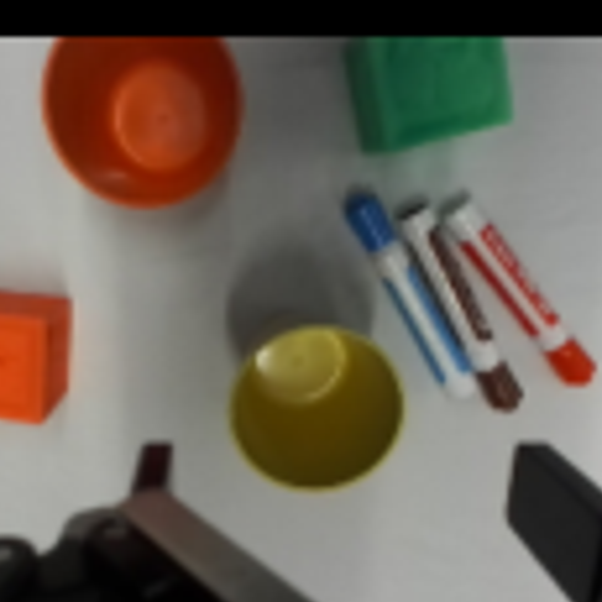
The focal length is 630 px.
Say the depth of the spot at pixel [484, 358]. Reply in plain English. It's 35.9 cm away.
Tell me the distance from the camera to the orange cup at [143, 117]. Reply in plain English. Estimated at 33.0 cm.
distance camera the yellow cup at [316, 405]
Reply in plain English. I'd say 36.2 cm.
Q: distance between the orange cup at [143, 117] and the yellow cup at [316, 405]? Reply in plain English. roughly 18.1 cm
